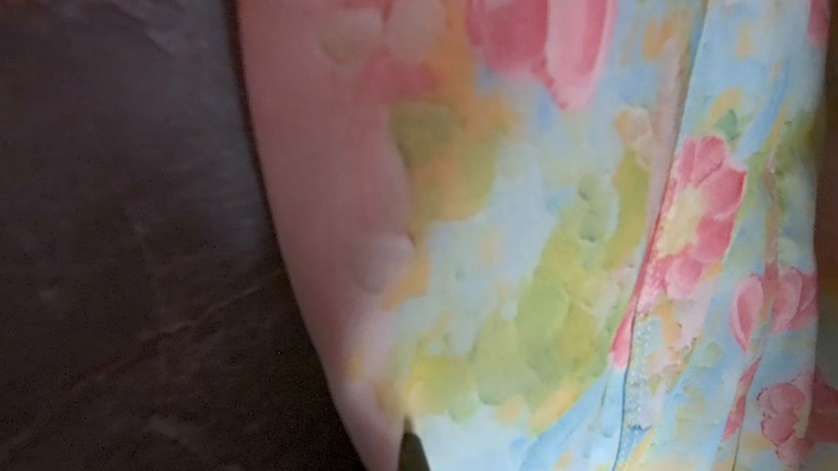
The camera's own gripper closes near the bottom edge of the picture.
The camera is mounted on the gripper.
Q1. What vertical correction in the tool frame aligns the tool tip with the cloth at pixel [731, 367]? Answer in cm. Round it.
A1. down: 5

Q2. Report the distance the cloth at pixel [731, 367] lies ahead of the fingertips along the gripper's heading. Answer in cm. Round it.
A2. 7

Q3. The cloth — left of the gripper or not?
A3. no

